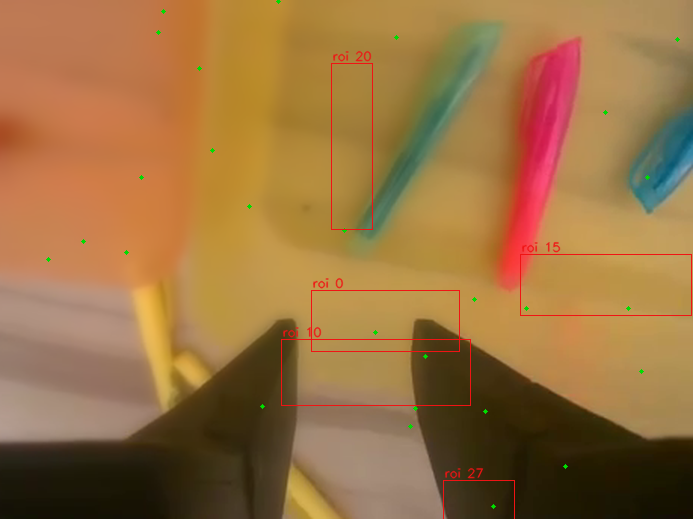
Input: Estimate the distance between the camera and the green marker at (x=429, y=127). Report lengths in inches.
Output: 7 inches
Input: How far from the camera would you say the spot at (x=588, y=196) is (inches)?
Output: 7 inches
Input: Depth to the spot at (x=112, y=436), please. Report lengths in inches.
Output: 9 inches
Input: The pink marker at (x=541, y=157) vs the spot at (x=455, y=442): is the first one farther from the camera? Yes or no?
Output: yes
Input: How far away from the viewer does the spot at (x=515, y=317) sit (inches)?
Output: 8 inches
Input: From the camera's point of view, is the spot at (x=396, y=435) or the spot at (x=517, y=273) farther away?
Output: the spot at (x=396, y=435)
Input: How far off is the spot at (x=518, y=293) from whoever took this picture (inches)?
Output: 8 inches
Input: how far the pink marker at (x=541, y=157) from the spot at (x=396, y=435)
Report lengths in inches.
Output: 6 inches
